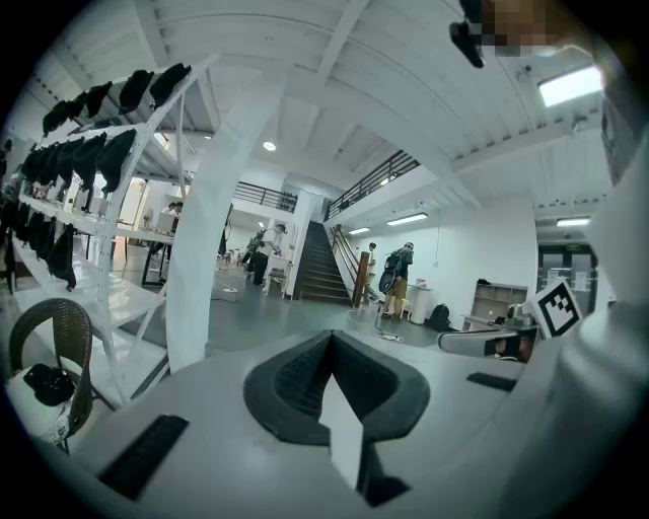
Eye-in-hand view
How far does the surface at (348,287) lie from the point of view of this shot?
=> ~3.49 m
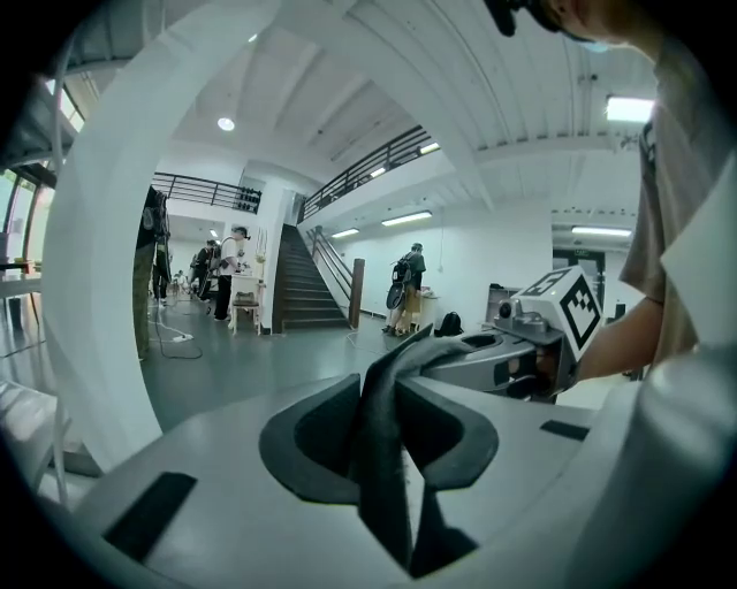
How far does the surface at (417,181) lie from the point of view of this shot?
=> ~1.94 m
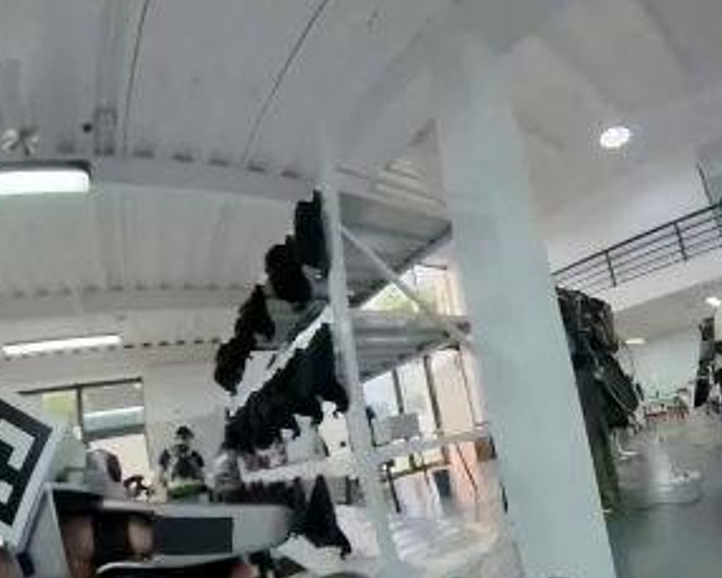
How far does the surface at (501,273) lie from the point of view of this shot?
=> ~1.03 m
